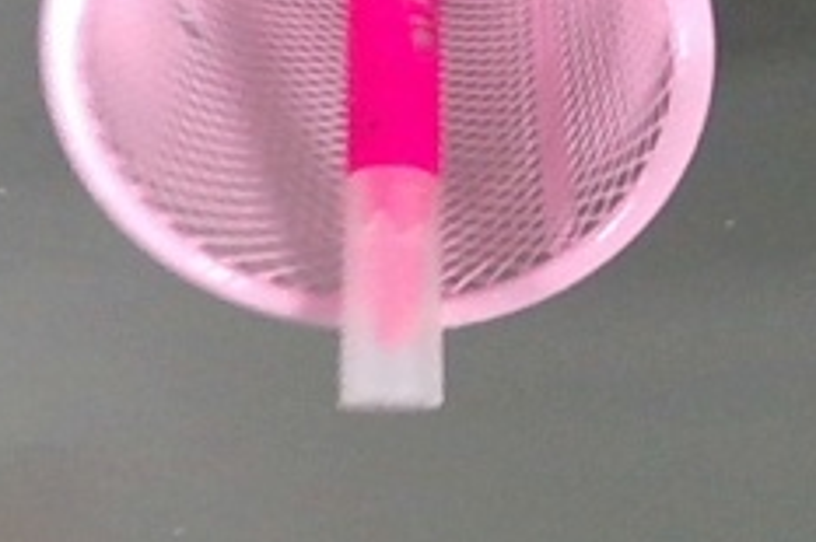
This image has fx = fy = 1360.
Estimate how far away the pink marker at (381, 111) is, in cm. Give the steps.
True span ~ 1.4 cm
Edges: (348, 111), (439, 111)
Span in the image = 439 - 348 = 91 px
Distance = focal length * true span / span in the image = 1360 * 1.4 / 91 = 20.9 cm
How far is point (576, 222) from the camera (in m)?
0.205
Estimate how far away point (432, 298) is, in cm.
20.4
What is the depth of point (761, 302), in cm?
33.5
